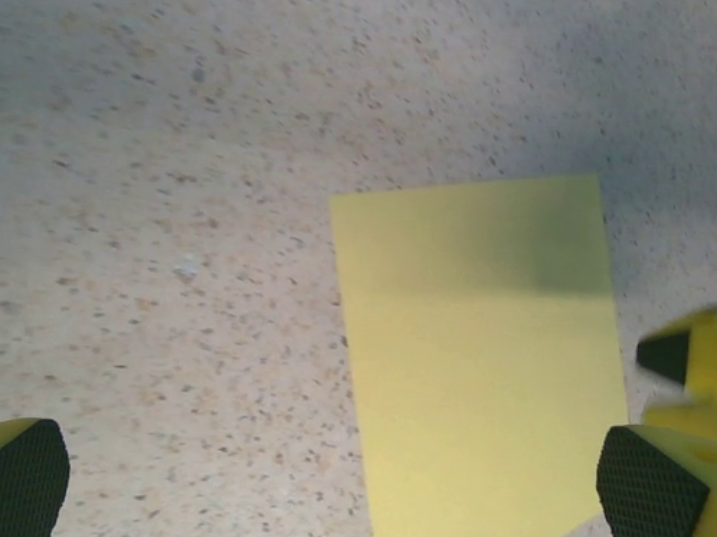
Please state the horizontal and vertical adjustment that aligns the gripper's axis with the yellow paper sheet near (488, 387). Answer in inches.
Right: 3.0 in, then down: 4.5 in
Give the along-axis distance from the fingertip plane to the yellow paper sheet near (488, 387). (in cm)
14.4 cm
